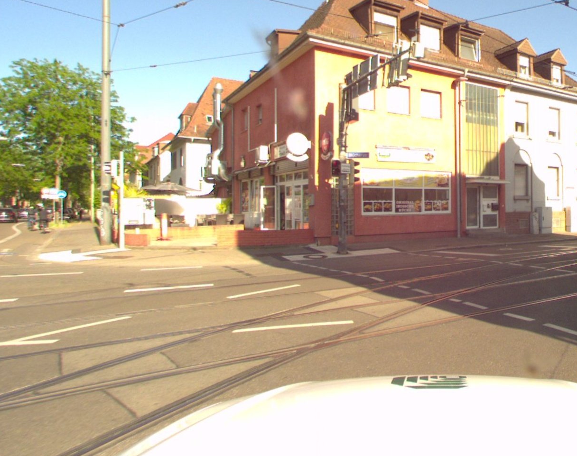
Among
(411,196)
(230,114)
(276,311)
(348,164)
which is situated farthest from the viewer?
(230,114)

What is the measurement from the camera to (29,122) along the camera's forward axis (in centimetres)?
4952

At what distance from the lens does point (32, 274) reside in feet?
45.6

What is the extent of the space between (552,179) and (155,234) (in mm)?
19443

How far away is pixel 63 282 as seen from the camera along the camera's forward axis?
12.0 metres

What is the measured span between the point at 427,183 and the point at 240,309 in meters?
13.7

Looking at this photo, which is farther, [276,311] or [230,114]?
[230,114]

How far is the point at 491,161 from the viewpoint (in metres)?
20.3

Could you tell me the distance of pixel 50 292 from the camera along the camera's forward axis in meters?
10.5

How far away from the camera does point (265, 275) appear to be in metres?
11.2

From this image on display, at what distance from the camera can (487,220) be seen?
68.8ft

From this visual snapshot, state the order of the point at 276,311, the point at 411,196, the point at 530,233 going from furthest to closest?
the point at 411,196 → the point at 530,233 → the point at 276,311

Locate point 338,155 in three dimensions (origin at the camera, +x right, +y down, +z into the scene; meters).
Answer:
(1.97, -2.71, 17.54)

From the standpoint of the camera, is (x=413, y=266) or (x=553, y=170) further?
(x=553, y=170)

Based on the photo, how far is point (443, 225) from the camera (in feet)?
63.3

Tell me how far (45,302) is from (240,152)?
18.6 metres

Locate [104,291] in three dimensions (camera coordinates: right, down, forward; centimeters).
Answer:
(-324, 115, 1015)

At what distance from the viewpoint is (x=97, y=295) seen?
969cm

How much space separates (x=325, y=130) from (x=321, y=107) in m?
0.86

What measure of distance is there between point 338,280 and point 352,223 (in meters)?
8.82

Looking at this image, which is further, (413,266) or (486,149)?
(486,149)

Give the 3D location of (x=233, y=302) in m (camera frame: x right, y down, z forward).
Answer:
(-0.77, 1.18, 8.05)

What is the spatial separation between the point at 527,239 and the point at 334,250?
360 inches
